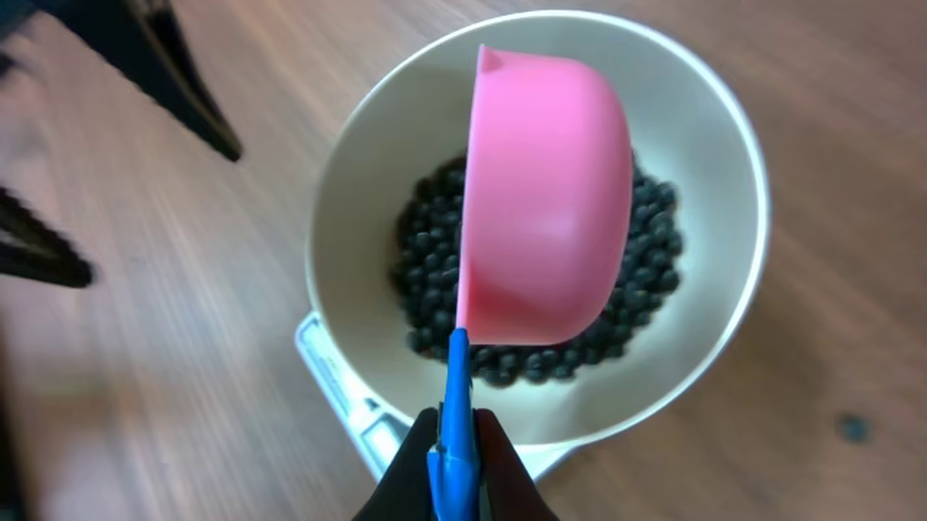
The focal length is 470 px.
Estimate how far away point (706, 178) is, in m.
0.180
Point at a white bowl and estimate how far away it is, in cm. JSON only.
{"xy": [403, 135], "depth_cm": 22.3}
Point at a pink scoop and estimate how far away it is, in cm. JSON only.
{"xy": [548, 152], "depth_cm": 10.4}
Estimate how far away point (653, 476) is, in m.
0.223
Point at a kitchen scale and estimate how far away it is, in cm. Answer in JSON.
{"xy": [378, 431], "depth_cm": 25.6}
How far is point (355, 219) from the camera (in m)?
0.217
